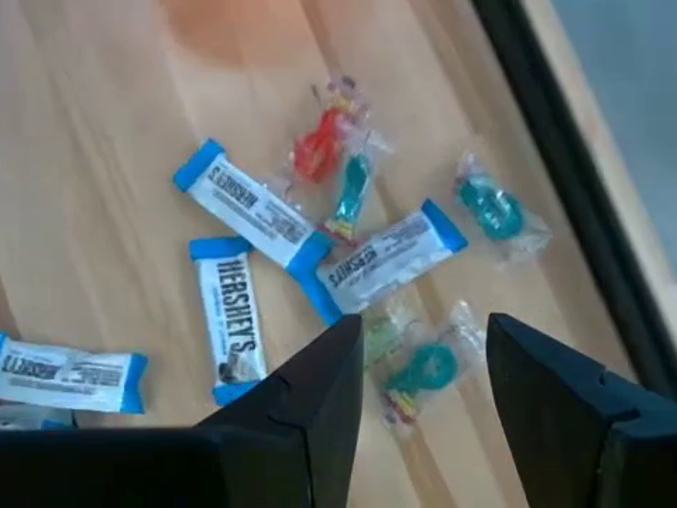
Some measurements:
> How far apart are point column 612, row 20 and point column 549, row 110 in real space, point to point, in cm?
roughly 7.7 cm
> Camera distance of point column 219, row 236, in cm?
roughly 27.3 cm
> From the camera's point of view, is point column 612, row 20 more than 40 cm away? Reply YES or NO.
NO
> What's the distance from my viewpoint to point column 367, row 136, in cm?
roughly 26.8 cm
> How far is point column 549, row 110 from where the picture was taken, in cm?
roughly 25.2 cm
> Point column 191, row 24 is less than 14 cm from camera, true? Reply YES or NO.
NO
